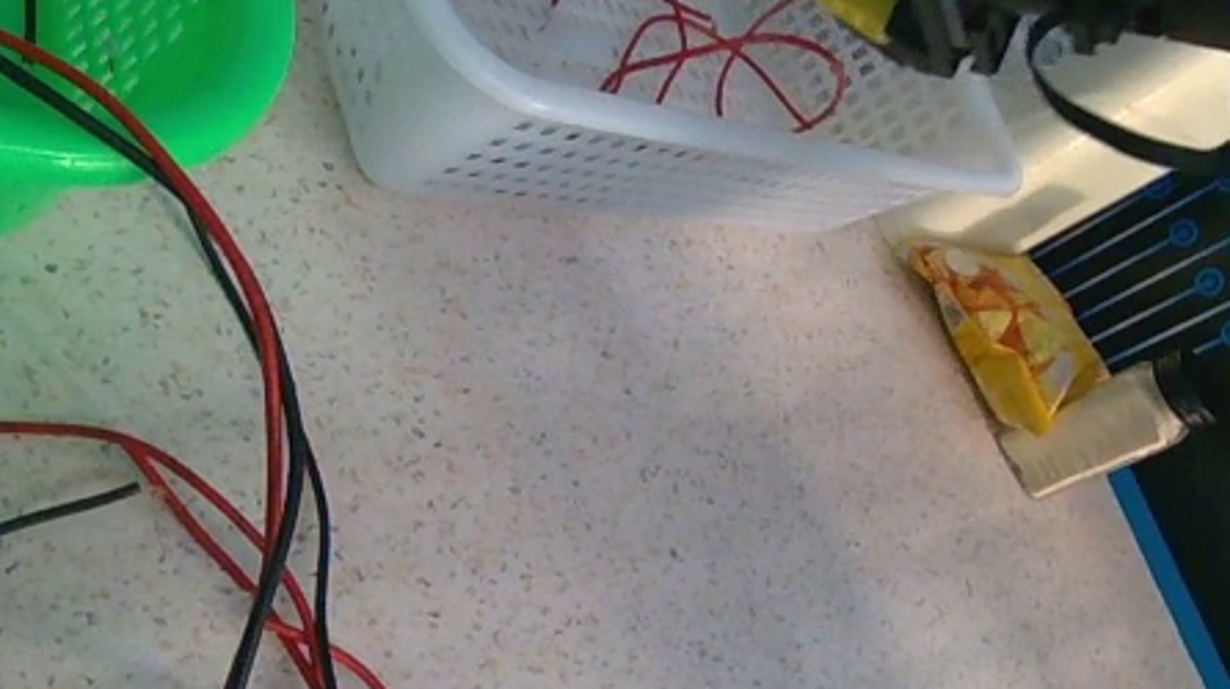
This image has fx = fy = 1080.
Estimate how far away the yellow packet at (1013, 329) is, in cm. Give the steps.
True span: about 10.4 cm
Edge pixels: (964, 248), (1059, 406)
Span in pixels = sqrt((1059 - 964)^2 + (406 - 248)^2) = 184 px
Depth = focal length * true span / span in pixels = 1080 * 10.4 / 184 = 61.0 cm
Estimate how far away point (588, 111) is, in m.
0.319
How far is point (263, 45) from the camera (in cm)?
26.3
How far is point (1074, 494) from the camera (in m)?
0.631
